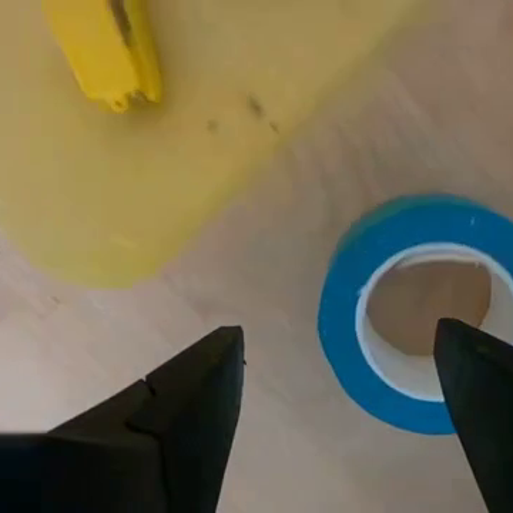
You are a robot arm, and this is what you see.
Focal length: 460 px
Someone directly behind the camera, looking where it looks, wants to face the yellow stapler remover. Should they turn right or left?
left

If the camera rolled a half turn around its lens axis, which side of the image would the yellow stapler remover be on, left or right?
right

